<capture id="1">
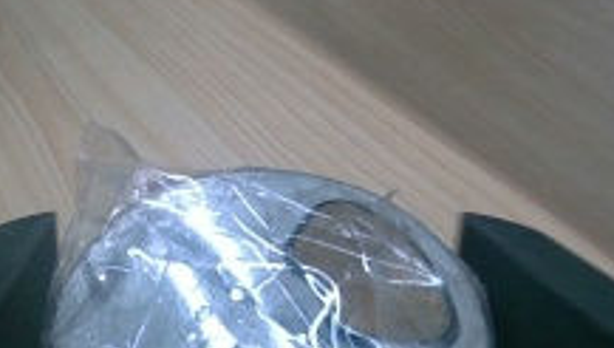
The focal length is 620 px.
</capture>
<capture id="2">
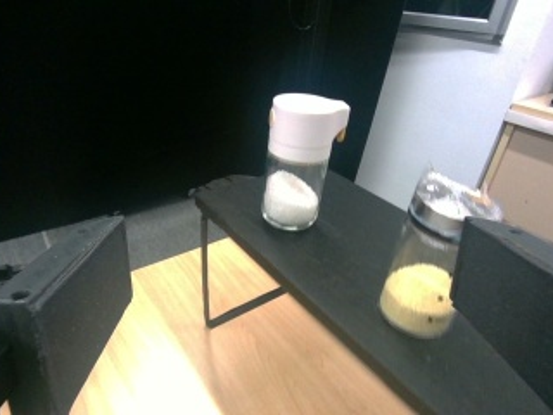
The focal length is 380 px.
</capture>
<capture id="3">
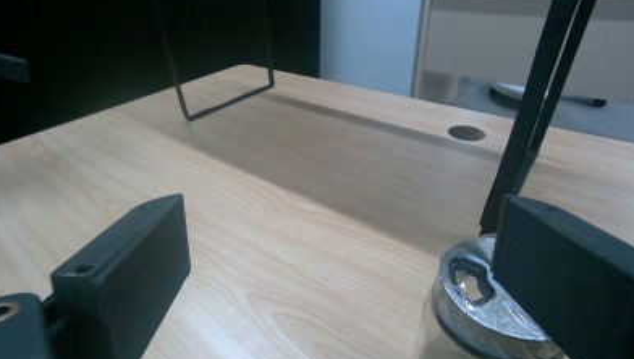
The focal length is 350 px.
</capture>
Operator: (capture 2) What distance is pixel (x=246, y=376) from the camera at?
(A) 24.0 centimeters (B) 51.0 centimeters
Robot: B
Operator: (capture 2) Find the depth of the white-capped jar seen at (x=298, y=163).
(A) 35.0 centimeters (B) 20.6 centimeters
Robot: A
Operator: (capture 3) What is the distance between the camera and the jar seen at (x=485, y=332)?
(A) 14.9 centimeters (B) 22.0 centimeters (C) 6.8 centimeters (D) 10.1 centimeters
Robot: A
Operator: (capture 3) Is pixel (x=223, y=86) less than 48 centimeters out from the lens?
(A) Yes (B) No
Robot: B
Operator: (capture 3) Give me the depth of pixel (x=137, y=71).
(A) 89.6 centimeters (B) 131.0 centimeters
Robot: B
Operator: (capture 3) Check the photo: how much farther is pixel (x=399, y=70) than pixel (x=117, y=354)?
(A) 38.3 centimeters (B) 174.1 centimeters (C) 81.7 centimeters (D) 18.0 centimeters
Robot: B
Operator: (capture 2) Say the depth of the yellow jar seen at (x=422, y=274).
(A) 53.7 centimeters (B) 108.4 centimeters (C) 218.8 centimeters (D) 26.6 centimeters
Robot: D
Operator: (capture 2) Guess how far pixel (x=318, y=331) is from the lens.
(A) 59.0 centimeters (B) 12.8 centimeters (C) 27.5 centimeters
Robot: A
